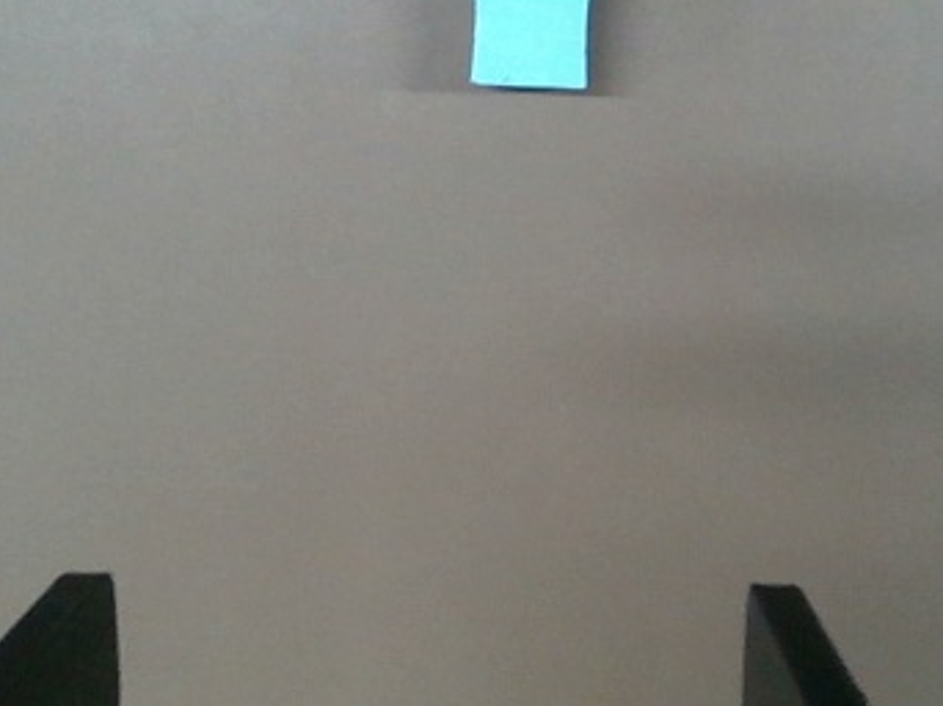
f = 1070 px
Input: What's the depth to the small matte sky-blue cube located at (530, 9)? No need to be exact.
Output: Maybe 55 cm.
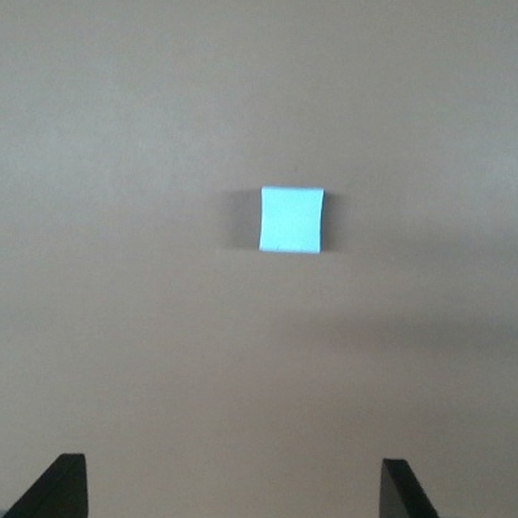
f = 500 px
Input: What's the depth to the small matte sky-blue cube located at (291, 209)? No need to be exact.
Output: Maybe 49 cm.
